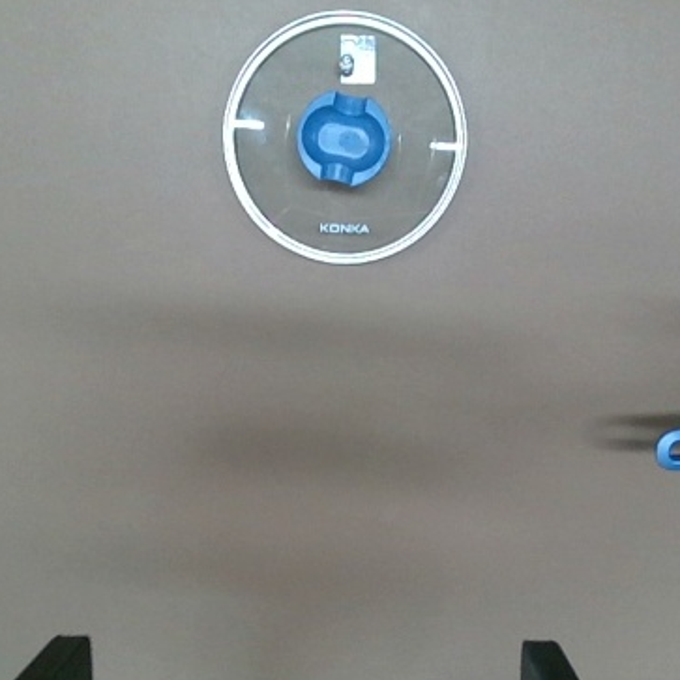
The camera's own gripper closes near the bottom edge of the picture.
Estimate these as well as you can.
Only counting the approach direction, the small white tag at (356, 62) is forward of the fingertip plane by 36.0 centimeters.
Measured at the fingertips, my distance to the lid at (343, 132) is 37.5 centimeters.
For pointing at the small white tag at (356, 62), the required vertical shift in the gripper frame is up.
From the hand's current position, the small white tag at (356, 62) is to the right.
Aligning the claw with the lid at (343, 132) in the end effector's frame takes 0.2 centimeters right and 19.4 centimeters up.
